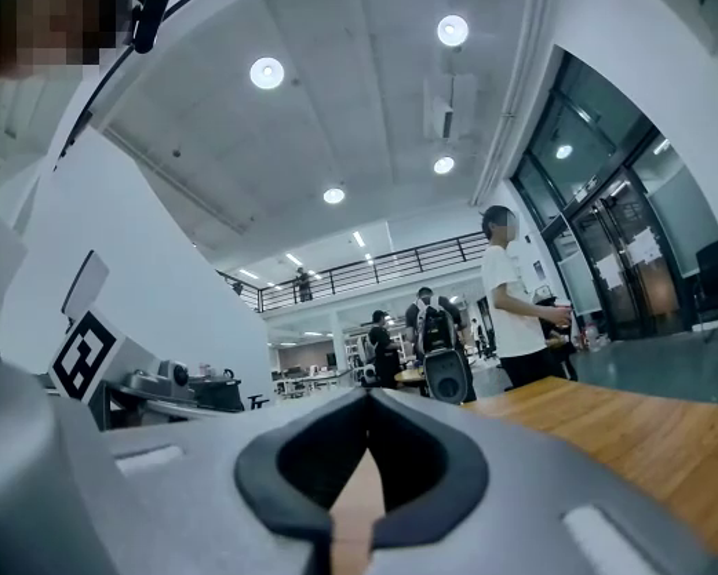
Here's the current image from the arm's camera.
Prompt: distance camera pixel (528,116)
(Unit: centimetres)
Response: In camera coordinates, pixel (528,116) has a depth of 260 centimeters.

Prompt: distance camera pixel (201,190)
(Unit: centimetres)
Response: In camera coordinates, pixel (201,190) has a depth of 475 centimeters.

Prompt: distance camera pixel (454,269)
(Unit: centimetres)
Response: In camera coordinates, pixel (454,269) has a depth of 505 centimeters.

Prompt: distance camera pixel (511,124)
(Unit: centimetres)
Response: In camera coordinates, pixel (511,124) has a depth of 306 centimeters.

